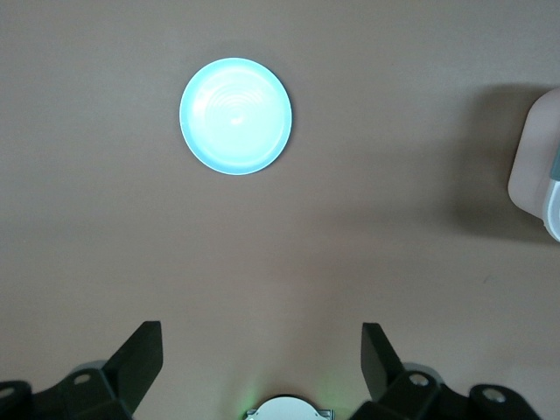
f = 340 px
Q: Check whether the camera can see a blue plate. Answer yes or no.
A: yes
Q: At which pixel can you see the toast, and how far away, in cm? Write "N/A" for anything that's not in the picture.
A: N/A
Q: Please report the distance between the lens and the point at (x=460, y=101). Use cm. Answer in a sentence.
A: I'd estimate 54 cm.
